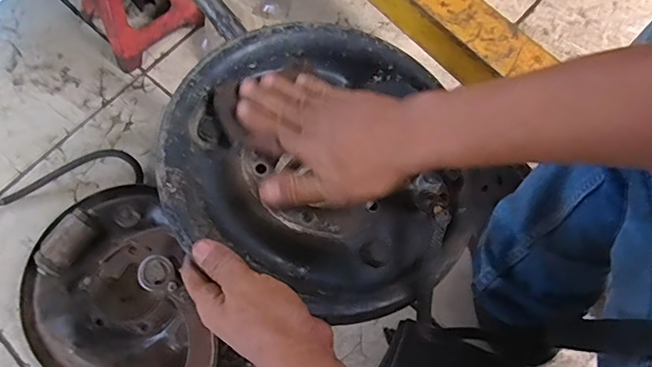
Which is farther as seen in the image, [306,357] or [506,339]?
[506,339]

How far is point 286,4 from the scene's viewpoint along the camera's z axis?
88.6cm

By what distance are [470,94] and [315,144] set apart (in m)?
0.119

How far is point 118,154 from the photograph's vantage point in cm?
76.8

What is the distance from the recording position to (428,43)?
27.11 inches

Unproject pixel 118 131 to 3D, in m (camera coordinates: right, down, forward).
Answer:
(-0.326, -0.082, 0.807)

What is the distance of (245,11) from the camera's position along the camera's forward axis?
85.6 centimetres

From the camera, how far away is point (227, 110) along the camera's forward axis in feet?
1.463

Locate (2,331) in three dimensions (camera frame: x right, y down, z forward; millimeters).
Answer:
(-441, 202, 700)

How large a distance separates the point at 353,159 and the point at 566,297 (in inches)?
12.74

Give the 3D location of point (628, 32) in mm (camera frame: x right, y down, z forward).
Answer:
(478, -239, 809)

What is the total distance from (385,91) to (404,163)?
0.153 metres

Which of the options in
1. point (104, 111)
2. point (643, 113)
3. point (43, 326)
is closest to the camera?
point (643, 113)

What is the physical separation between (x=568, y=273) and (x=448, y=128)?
281 mm

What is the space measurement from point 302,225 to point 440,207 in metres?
0.111

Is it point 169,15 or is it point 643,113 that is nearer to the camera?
point 643,113

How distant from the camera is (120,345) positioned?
2.143 feet

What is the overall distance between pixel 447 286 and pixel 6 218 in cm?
64.4

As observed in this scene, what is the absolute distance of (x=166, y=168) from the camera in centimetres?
40.6

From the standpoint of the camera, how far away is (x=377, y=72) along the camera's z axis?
1.619 ft

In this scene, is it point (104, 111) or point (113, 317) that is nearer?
point (113, 317)

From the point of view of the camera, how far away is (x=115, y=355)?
0.648 metres

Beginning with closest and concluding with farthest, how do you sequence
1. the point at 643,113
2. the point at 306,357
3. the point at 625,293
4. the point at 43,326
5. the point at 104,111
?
the point at 643,113
the point at 306,357
the point at 625,293
the point at 43,326
the point at 104,111
